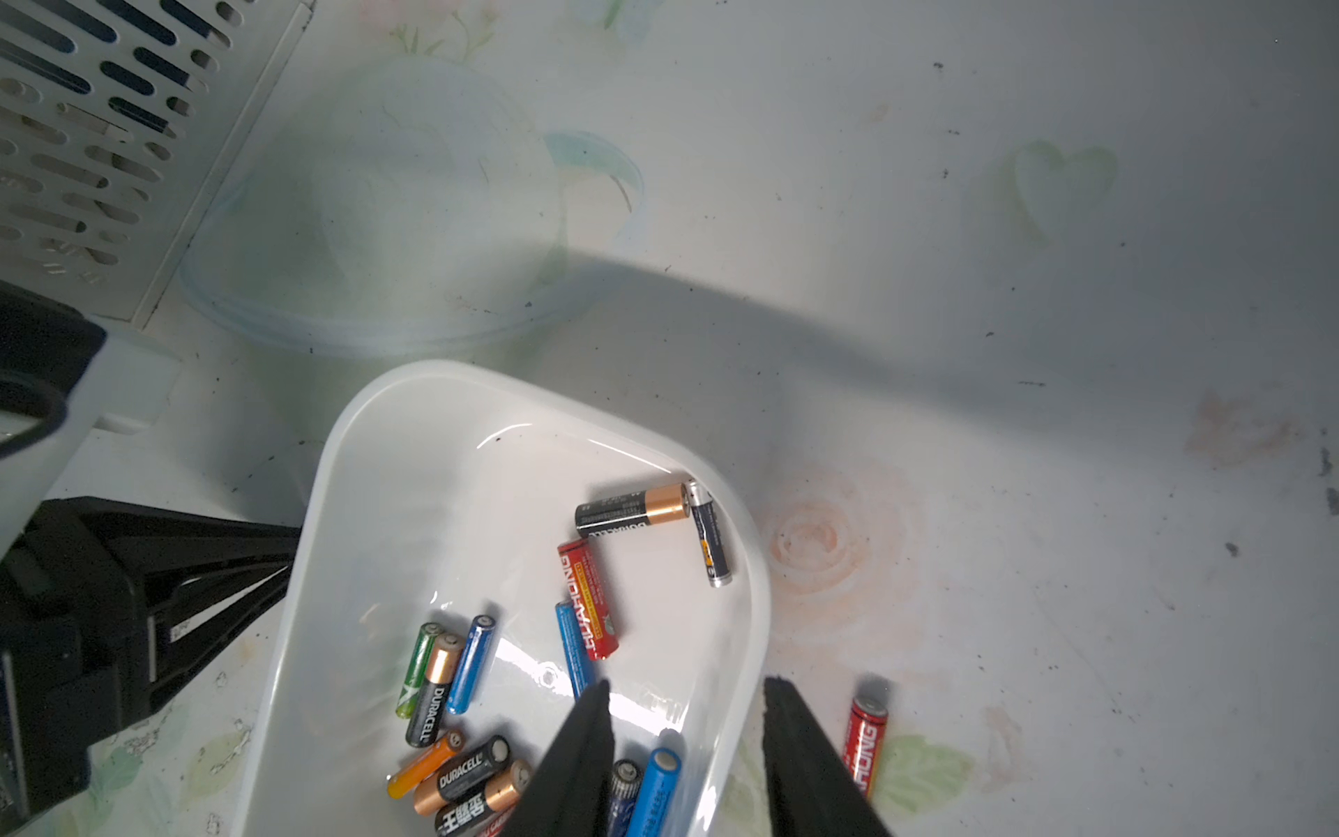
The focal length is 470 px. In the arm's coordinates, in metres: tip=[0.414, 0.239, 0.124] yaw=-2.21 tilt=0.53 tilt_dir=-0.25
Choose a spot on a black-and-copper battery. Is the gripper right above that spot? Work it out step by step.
Black-and-copper battery: pixel (653, 507)
Spot straight below the gripper: (727, 565)
Error right in the picture ≈ -0.031 m
Error up in the picture ≈ 0.022 m
Picture right, in the arm's axes = (cos(yaw), sin(yaw)) = (cos(-2.21), sin(-2.21)) = (-0.597, -0.803)
Picture up, in the arm's axes = (-sin(yaw), cos(yaw)) = (0.803, -0.597)
Move = error right · picture right + error up · picture up = -0.031 · (-0.597, -0.803) + 0.022 · (0.803, -0.597) = (0.036, 0.012) m
Goal = tip + move = (0.414, 0.239) + (0.036, 0.012) = (0.450, 0.251) m
Distance to move = √(0.036² + 0.012²) = 0.038 m
Lined up (within 0.02 m)? 0.038 ≥ 0.02, so no
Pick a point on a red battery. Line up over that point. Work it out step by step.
Red battery: pixel (583, 582)
Spot straight below the gripper: (727, 565)
Error right in the picture ≈ -0.063 m
Error up in the picture ≈ -0.009 m
Picture right, in the arm's axes = (cos(yaw), sin(yaw)) = (cos(-2.21), sin(-2.21)) = (-0.597, -0.803)
Picture up, in the arm's axes = (-sin(yaw), cos(yaw)) = (0.803, -0.597)
Move = error right · picture right + error up · picture up = -0.063 · (-0.597, -0.803) + (-0.009) · (0.803, -0.597) = (0.030, 0.056) m
Goal = tip + move = (0.414, 0.239) + (0.030, 0.056) = (0.444, 0.295) m
Distance to move = √(0.030² + 0.056²) = 0.064 m
Lined up before moving (within 0.02 m)? 0.064 ≥ 0.02, so no
